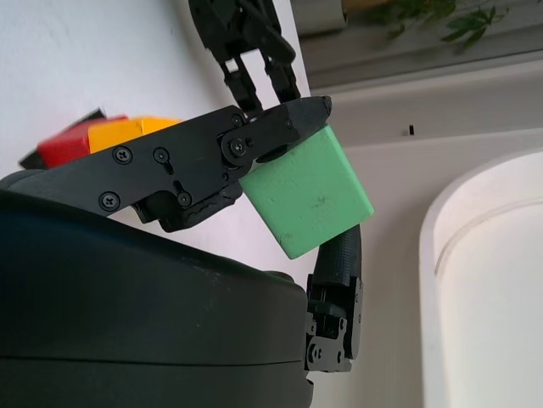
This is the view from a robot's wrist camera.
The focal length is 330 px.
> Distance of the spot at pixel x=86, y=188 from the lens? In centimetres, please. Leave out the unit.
7.0
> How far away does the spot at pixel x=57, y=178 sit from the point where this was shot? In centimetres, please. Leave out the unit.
6.6
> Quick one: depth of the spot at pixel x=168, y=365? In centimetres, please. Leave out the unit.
6.1
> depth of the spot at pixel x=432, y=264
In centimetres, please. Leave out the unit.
67.7
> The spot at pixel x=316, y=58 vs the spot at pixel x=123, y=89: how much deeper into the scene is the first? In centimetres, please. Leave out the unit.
174.6
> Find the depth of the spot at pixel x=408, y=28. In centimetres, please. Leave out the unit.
177.7
